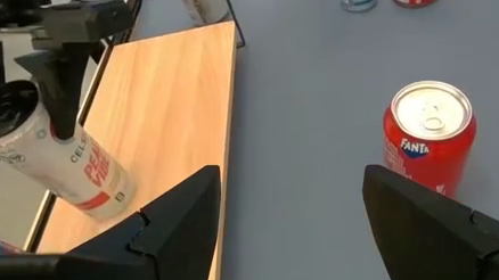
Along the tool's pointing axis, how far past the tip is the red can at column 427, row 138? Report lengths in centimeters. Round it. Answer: around 14 cm
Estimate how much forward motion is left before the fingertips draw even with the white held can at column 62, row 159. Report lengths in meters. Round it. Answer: around 0.16 m
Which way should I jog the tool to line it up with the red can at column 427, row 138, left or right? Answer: right
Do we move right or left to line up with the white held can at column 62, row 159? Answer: left
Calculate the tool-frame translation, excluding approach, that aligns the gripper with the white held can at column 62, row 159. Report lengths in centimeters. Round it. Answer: left 16 cm / down 7 cm
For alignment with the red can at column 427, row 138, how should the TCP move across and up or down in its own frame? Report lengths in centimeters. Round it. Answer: right 11 cm / down 4 cm
